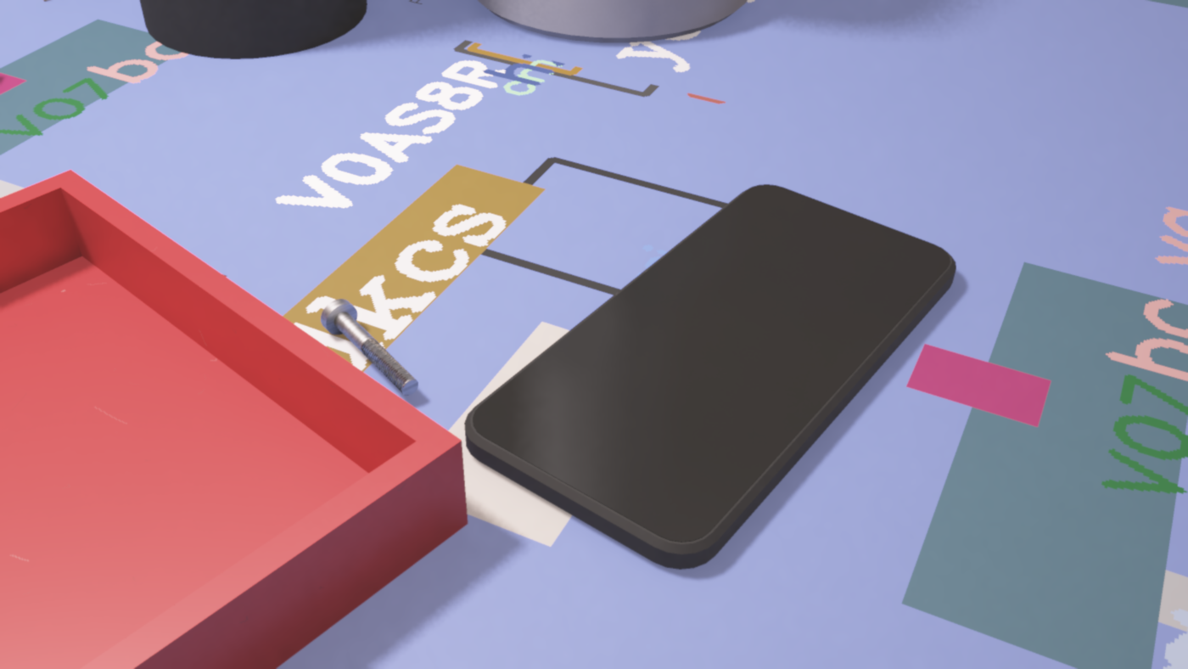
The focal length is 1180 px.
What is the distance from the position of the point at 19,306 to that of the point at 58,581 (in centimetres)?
10.4

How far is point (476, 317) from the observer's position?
1.071 feet

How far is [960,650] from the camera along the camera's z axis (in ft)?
0.795

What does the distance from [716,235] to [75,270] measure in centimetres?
18.4

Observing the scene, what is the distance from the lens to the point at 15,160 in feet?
1.270

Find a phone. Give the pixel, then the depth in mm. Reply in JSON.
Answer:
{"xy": [710, 372], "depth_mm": 297}

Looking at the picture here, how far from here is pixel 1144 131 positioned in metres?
0.415

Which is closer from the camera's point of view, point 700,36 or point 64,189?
point 64,189

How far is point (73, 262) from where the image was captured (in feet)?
1.109

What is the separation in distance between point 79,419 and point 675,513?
0.147 metres

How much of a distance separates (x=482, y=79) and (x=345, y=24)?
0.068 m

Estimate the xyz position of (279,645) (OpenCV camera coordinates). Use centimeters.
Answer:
(-6.2, 6.2, 23.4)

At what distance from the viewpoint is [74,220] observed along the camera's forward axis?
331 mm

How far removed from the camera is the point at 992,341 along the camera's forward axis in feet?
1.055

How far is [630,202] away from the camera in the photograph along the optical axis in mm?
373

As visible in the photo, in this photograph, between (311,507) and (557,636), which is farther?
(311,507)

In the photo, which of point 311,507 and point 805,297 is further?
point 805,297

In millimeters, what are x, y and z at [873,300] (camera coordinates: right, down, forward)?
(76, -9, 321)
